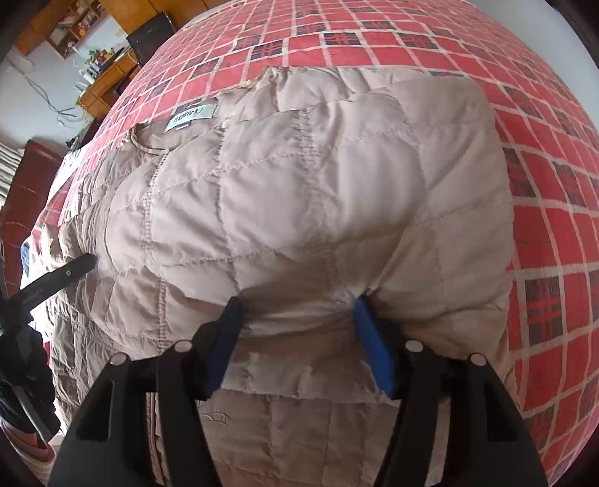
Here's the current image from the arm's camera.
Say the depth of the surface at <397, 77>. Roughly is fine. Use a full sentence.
Along the camera's viewing axis, the surface at <397, 77> is 5 inches out.

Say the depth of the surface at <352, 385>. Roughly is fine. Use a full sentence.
Along the camera's viewing axis, the surface at <352, 385> is 4 inches out.

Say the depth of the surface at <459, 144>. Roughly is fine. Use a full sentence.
Along the camera's viewing axis, the surface at <459, 144> is 4 inches out.

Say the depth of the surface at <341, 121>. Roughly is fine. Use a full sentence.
Along the camera's viewing axis, the surface at <341, 121> is 5 inches out.

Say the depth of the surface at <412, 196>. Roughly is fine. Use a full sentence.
Along the camera's viewing axis, the surface at <412, 196> is 4 inches out.

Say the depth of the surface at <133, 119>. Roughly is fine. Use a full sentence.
Along the camera's viewing axis, the surface at <133, 119> is 10 inches out.

